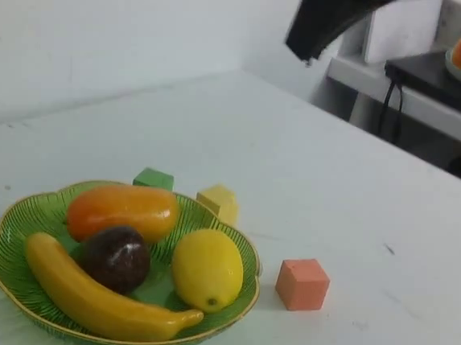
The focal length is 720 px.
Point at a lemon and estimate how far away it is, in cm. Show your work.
Position in the image: (206, 255)
Endpoints: (207, 229), (207, 312)
Size in the image = 312 - 229 = 83 px
Real size: about 7.6 cm
Distance = focal length * real size / size in the image = 720 * 7.6 / 83 = 65.9 cm
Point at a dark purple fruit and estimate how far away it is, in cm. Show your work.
Position in the image: (113, 260)
Endpoints: (98, 232), (136, 286)
Size in the image = sqrt((136 - 98)^2 + (286 - 232)^2) = 66 px
Real size: about 5.8 cm
Distance = focal length * real size / size in the image = 720 * 5.8 / 66 = 63.3 cm
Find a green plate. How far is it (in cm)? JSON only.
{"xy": [34, 215], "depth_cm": 69.9}
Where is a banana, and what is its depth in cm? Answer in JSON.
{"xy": [131, 321], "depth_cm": 58.6}
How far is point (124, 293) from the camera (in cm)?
63.6
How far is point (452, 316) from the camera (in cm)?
70.3
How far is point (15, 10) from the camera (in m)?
0.840
